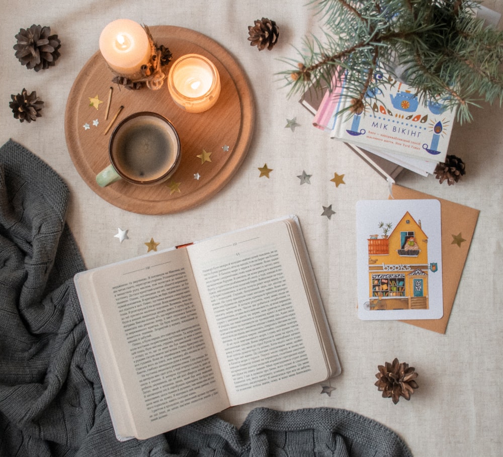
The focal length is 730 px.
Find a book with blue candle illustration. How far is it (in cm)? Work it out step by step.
Position in the image: (395, 122)
Opposite edges: (333, 111), (450, 131)
Size in the image = √((450 - 333)² + (131 - 111)²) = 119 px
True size ≈ 13.9 cm
Distance from the camera = focal length × true size / size in the image = 730 × 13.9 / 119 = 85.3 cm
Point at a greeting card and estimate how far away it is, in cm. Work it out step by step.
Position in the image: (399, 259)
Opposite edges: (397, 200), (401, 318)
Size in the image = √((401 - 397)² + (318 - 200)²) = 118 px
True size ≈ 14.4 cm
Distance from the camera = focal length × true size / size in the image = 730 × 14.4 / 118 = 89.1 cm
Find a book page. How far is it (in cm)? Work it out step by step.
Position in the image: (157, 341)
Opposite edges: (136, 260), (179, 426)
Size in the image = √((179 - 136)² + (426 - 260)²) = 171 px
True size ≈ 20.6 cm
Distance from the camera = focal length × true size / size in the image = 730 × 20.6 / 171 = 87.9 cm
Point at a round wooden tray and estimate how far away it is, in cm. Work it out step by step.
Position in the image: (191, 128)
Opposite edges: (66, 137), (253, 119)
Size in the image = √((253 - 66)² + (137 - 119)²) = 188 px
True size ≈ 22.9 cm
Distance from the camera = focal length × true size / size in the image = 730 × 22.9 / 188 = 88.9 cm
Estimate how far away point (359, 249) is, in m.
0.900
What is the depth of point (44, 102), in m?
0.916
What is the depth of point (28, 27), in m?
0.920
